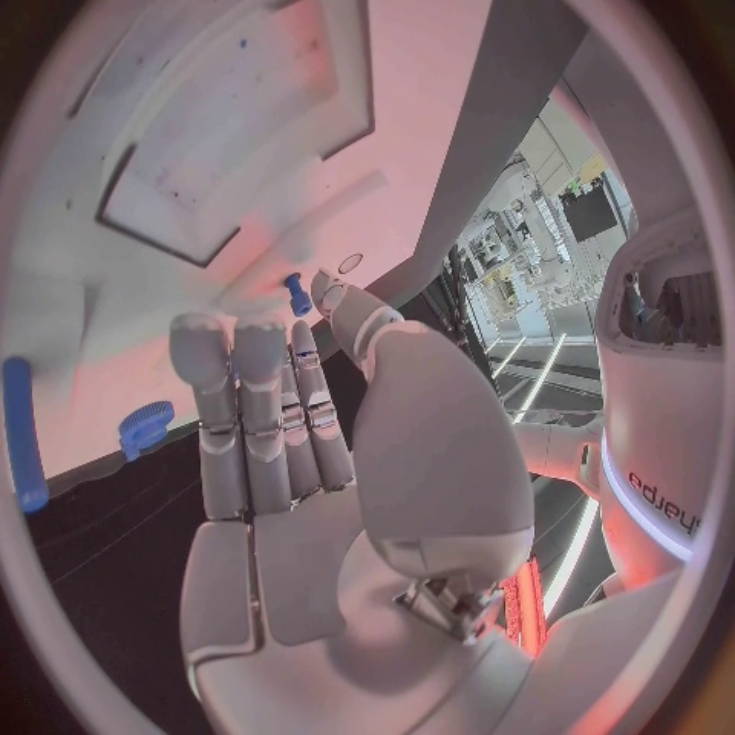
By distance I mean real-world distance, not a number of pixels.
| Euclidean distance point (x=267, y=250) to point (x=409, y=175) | 3.5 inches |
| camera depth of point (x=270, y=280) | 4.5 inches |
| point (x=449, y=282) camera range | 26.2 inches |
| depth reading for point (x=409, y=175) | 4.0 inches |
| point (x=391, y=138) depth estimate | 2.8 inches |
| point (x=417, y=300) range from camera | 26.7 inches |
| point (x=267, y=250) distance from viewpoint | 3.5 inches |
